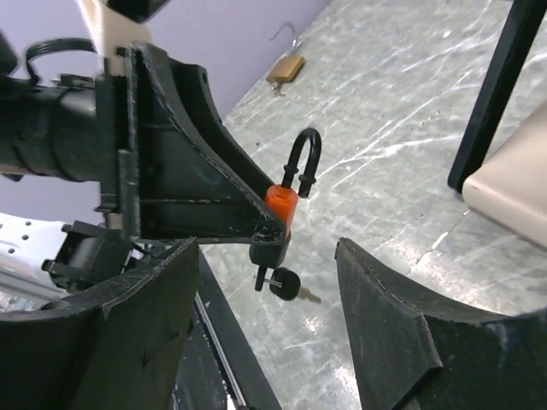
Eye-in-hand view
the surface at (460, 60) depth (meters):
0.39
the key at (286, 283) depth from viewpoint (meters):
0.24
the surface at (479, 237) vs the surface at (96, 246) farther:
surface at (96, 246)
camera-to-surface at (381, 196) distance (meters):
0.35
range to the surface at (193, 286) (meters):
0.14
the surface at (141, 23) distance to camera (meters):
0.19
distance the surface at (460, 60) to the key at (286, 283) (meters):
0.34
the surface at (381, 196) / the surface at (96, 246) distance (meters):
0.33
